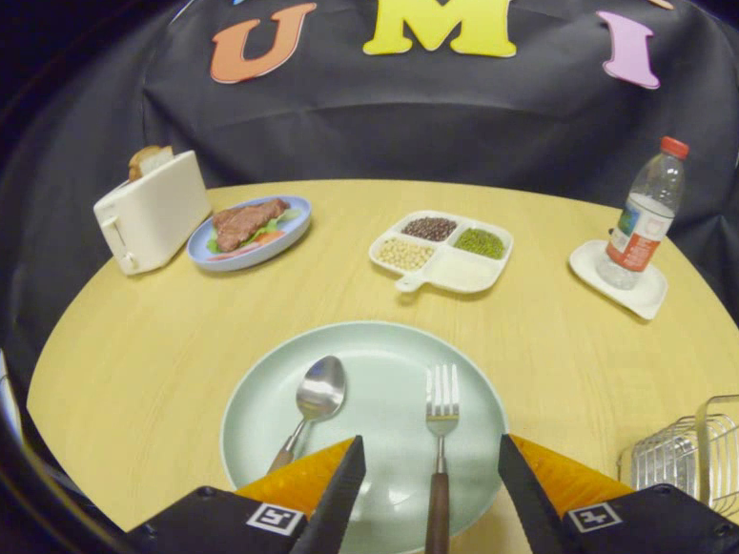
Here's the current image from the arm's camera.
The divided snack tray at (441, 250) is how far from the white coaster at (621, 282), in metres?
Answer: Approx. 0.235 metres.
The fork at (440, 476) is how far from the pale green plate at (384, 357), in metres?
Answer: Approx. 0.120 metres.
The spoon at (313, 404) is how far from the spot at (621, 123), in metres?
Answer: Approx. 0.888 metres.
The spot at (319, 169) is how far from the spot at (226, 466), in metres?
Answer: Approx. 0.745 metres.
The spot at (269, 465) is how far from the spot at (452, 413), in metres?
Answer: Approx. 0.143 metres.
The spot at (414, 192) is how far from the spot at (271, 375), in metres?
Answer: Approx. 0.471 metres.
